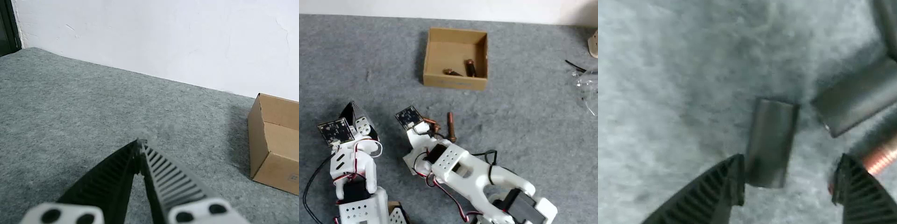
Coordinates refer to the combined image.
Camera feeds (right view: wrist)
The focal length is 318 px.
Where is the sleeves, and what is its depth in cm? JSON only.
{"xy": [771, 143], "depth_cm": 12.3}
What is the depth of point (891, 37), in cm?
11.6
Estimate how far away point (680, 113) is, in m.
0.139
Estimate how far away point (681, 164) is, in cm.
14.0
